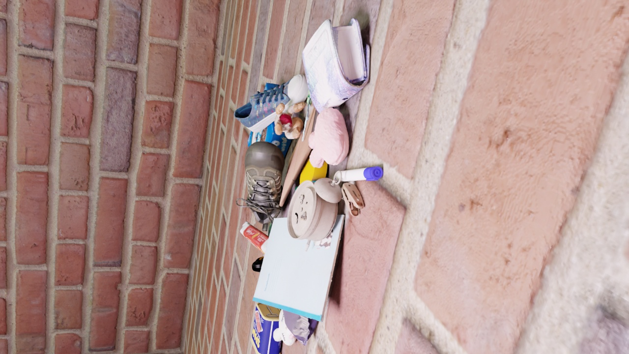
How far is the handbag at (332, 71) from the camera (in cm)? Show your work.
Opposite edges: (328, 19), (328, 108)
True size: about 15.5 cm
Size in the image = 108 - 19 = 89 px
Focal length: about 450 px
Distance from the camera = focal length * true size / size in the image = 450 * 15.5 / 89 = 78.4 cm
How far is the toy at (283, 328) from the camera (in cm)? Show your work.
Opposite edges: (280, 310), (295, 342)
True size: about 7.5 cm
Size in the image = sqrt((295 - 280)^2 + (342 - 310)^2) = 35 px
Distance from the camera = focal length * true size / size in the image = 450 * 7.5 / 35 = 96.4 cm
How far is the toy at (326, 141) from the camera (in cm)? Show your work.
Opposite edges: (329, 107), (329, 164)
True size: about 10.1 cm
Size in the image = 164 - 107 = 57 px
Distance from the camera = focal length * true size / size in the image = 450 * 10.1 / 57 = 79.7 cm
